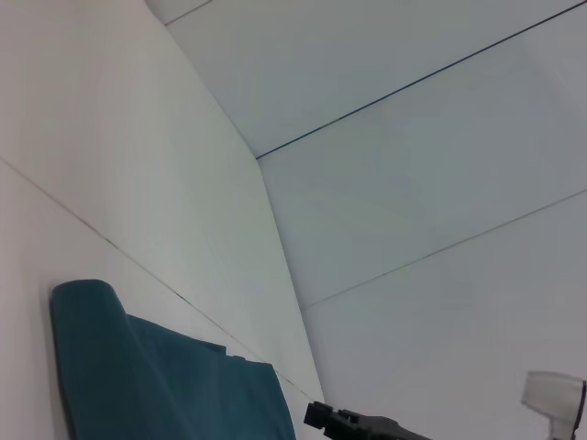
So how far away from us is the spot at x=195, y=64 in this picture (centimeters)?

102.0 centimeters

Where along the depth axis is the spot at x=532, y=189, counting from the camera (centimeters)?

97.0 centimeters

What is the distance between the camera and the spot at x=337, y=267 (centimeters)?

104.1 centimeters

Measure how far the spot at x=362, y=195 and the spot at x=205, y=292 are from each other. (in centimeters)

55.6 centimeters

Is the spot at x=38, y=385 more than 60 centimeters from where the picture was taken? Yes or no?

No

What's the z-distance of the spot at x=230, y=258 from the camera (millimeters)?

754 millimeters

